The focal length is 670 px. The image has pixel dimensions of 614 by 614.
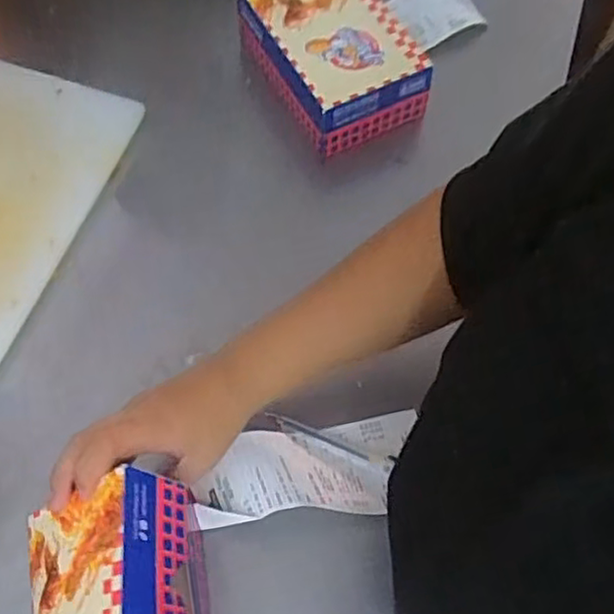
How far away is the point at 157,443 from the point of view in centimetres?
41.7

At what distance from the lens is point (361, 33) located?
2.190 feet

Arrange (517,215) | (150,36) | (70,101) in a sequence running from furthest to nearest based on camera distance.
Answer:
(150,36) → (70,101) → (517,215)

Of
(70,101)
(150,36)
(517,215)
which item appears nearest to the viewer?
(517,215)

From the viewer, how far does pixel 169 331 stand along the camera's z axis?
22.59 inches

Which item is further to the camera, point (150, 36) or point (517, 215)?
point (150, 36)

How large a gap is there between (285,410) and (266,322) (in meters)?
0.100

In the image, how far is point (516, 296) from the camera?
405 millimetres

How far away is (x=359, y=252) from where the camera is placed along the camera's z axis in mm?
457

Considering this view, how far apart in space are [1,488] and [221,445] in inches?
7.53

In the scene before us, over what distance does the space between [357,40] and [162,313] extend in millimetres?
302

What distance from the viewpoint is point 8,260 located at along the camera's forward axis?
1.926 ft

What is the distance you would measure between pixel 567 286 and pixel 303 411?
217 millimetres

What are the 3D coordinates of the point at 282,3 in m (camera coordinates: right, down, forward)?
(-0.025, -0.272, 0.689)

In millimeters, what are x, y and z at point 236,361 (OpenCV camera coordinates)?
(-47, 39, 449)

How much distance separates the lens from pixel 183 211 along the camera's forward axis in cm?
65.3

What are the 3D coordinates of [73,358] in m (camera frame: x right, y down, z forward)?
(-0.192, 0.045, 0.544)

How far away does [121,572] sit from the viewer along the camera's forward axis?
34.9cm

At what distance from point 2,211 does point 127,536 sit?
0.358 metres

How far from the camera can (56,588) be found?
0.382 metres

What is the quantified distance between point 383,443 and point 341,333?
0.380ft

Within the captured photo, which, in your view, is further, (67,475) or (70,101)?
(70,101)
